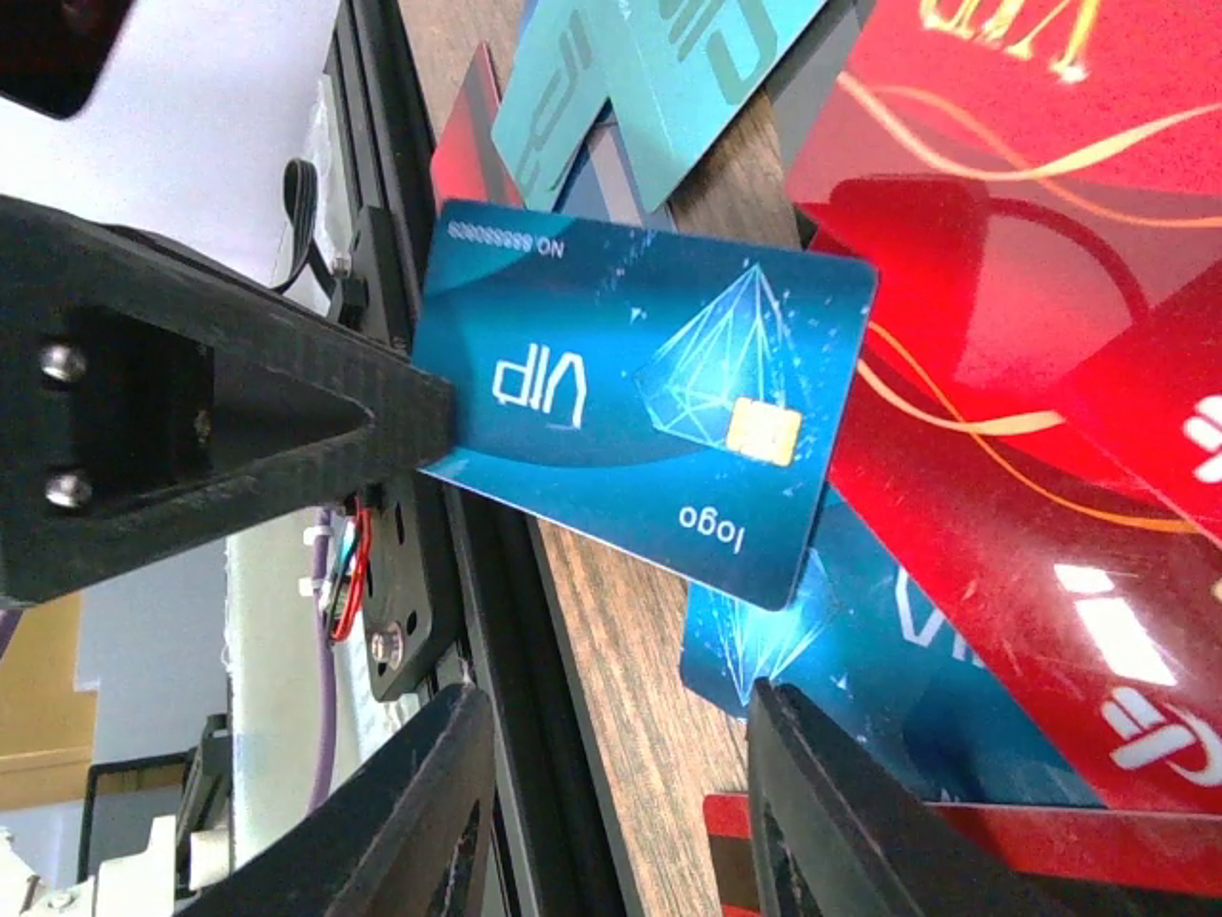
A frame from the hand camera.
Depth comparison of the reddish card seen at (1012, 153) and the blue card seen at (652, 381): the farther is the blue card.
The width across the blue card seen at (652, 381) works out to 5.3 cm.
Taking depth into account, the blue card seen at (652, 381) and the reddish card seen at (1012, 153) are 5.9 cm apart.
